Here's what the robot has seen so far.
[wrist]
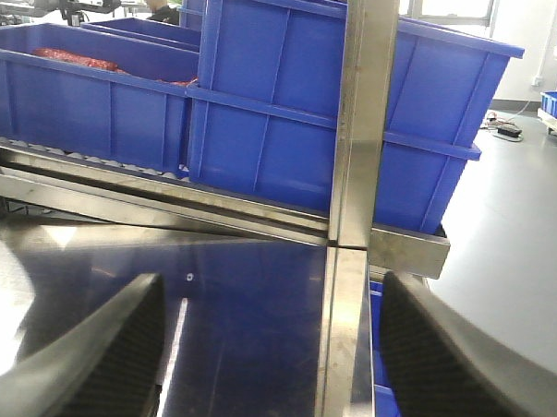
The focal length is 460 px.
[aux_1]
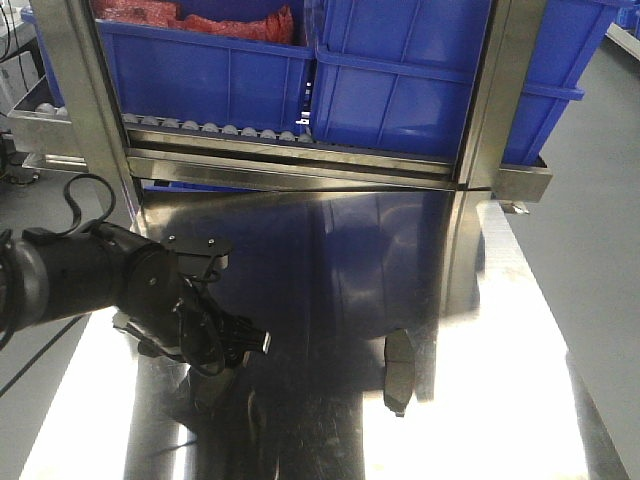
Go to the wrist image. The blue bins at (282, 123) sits 70.7 centimetres from the camera.
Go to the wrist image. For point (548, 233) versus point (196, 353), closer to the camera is point (196, 353).
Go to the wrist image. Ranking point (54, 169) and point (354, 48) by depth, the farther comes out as point (54, 169).
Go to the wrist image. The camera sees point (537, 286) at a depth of 208.8 centimetres.
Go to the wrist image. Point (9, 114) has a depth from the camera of 86.3 centimetres.
